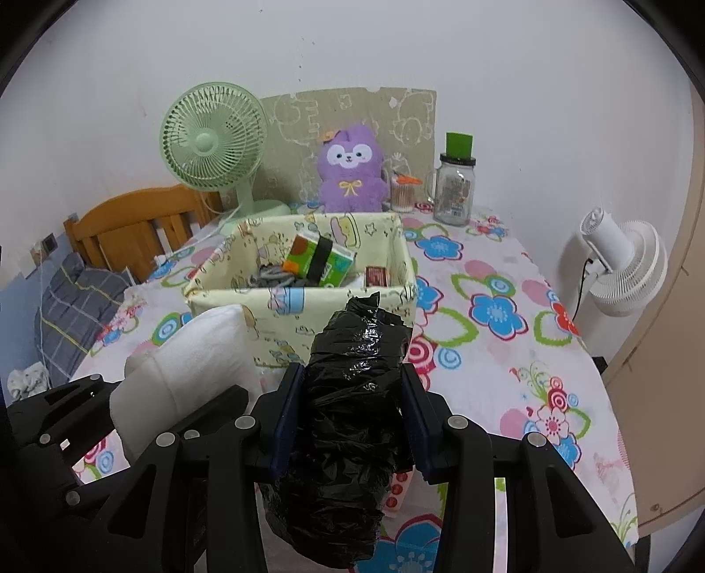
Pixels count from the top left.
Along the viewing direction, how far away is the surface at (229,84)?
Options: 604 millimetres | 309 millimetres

309 millimetres

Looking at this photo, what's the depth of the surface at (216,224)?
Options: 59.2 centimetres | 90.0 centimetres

59.2 centimetres

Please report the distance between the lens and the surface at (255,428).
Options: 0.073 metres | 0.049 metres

0.073 metres

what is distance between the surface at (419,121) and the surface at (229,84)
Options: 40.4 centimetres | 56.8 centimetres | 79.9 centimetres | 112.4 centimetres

40.4 centimetres

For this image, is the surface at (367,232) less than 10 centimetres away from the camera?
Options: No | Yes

No

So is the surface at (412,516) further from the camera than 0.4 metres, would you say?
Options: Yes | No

No

